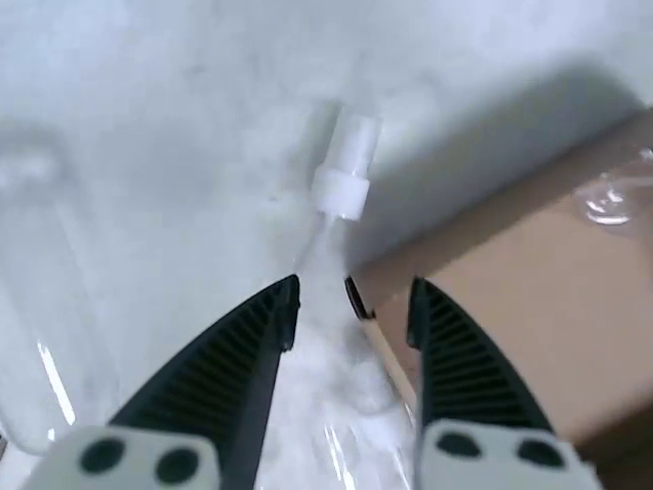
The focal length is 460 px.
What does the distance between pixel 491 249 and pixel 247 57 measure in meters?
0.131

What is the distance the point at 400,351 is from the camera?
0.666 feet

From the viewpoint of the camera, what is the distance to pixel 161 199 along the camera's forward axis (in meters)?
0.195

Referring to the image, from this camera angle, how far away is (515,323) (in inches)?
8.11

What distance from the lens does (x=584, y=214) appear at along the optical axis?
7.85 inches

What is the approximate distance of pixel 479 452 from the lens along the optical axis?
7.4cm

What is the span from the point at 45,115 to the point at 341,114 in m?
0.119

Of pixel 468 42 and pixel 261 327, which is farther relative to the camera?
pixel 468 42

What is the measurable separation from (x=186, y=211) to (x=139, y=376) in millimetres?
76

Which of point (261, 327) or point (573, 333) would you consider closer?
point (261, 327)

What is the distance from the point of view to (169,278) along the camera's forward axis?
20.0cm

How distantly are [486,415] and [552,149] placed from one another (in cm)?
14.8

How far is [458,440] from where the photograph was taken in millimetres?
77

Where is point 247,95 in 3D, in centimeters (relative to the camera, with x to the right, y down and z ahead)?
(-3.3, -6.2, 19.3)

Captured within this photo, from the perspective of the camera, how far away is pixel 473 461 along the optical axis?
2.85 inches

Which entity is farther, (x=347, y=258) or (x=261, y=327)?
(x=347, y=258)

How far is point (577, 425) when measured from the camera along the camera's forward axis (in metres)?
0.214

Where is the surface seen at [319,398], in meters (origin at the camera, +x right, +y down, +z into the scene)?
(-0.003, 0.070, 0.210)

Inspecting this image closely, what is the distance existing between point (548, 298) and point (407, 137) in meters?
0.096

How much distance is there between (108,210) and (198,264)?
0.043 meters

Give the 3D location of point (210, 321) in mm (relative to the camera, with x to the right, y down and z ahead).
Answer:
(-51, 33, 203)
